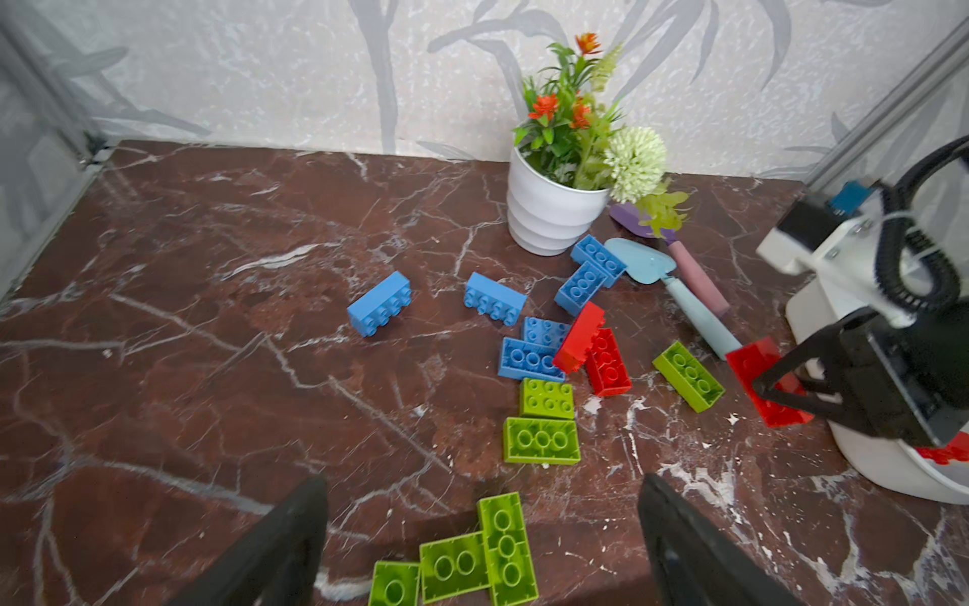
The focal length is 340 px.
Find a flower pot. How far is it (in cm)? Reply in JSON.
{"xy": [553, 211], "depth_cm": 36.6}
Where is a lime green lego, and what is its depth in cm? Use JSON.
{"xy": [496, 524], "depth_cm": 26.0}
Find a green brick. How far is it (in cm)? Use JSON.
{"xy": [678, 364], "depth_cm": 37.1}
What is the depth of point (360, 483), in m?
0.279
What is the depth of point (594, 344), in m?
0.361
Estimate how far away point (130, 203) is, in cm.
38.9
